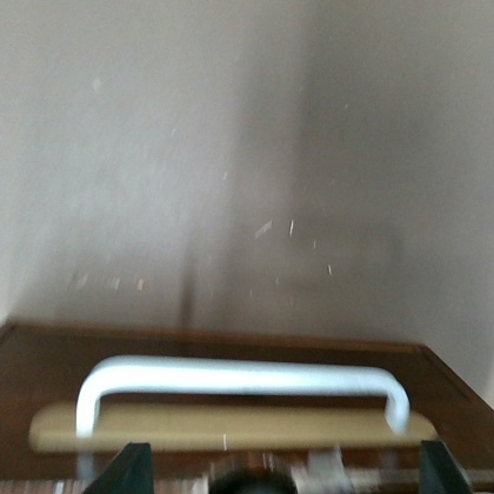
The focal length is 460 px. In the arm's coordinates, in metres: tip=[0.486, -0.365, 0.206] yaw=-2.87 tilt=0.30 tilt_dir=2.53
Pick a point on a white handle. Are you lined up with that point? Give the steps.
White handle: at (241, 381)
Spot straight below the gripper: (266, 363)
Gap right in the image: about -0.014 m
Gap up in the image: about -0.006 m
Image right, in the arm's axes = (cos(yaw), sin(yaw)) = (cos(-2.87), sin(-2.87)) = (-0.963, -0.268)
Image up, in the arm's axes = (-sin(yaw), cos(yaw)) = (0.268, -0.963)
Move = gap right * image right + gap up * image up = -0.014 * (-0.963, -0.268) + (-0.006) * (0.268, -0.963) = (0.012, 0.010) m
Target = tip + move = (0.486, -0.365) + (0.012, 0.010) = (0.498, -0.355) m
Distance to move = sqrt(0.012^2 + 0.010^2) = 0.016 m
Lined up (within 0.02 m)? 0.016 < 0.02, so yes
